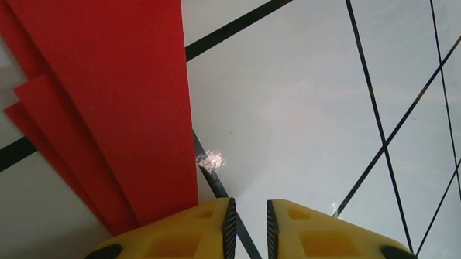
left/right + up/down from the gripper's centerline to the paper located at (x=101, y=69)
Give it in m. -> 0.037 m left / 0.047 m up
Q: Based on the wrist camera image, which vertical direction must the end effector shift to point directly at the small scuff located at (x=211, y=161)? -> up
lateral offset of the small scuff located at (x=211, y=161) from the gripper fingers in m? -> 0.013 m left
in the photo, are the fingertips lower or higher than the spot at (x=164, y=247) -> higher
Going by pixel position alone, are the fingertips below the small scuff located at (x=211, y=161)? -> yes
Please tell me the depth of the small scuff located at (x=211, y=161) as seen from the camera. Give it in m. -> around 0.097 m
